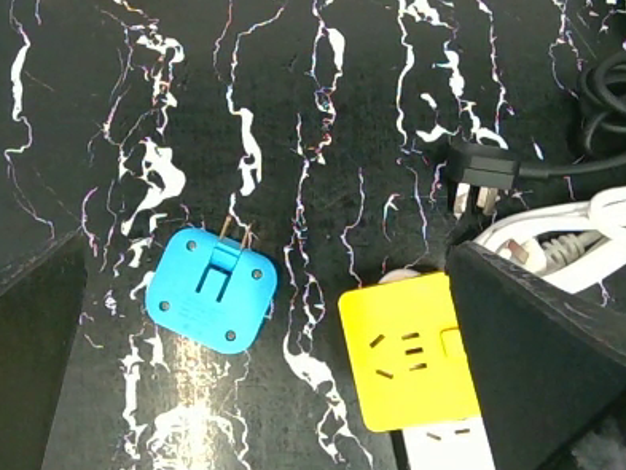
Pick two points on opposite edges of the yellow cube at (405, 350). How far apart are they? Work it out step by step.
True span ~ 6.0 cm
Edge pixels: (389, 280), (423, 424)
Span in the image = sqrt((423 - 389)**2 + (424 - 280)**2) = 148 px
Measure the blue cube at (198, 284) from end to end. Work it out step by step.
True span ~ 6.6 cm
Edge pixels: (158, 266), (267, 315)
Span in the image = sqrt((267 - 158)**2 + (315 - 266)**2) = 120 px
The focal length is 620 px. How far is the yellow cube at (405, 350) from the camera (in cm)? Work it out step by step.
Distance from the camera = focal length * true span / span in the image = 620 * 6.0 / 148 = 25.1 cm
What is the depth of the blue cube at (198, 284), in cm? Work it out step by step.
Distance from the camera = focal length * true span / span in the image = 620 * 6.6 / 120 = 34.1 cm
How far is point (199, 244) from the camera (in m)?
0.343
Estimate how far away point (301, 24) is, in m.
0.382
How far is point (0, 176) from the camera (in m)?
0.374
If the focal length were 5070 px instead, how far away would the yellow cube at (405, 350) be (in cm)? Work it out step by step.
Distance from the camera = focal length * true span / span in the image = 5070 * 6.0 / 148 = 205.5 cm
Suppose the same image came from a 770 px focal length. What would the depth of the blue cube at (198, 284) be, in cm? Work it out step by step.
Distance from the camera = focal length * true span / span in the image = 770 * 6.6 / 120 = 42.4 cm
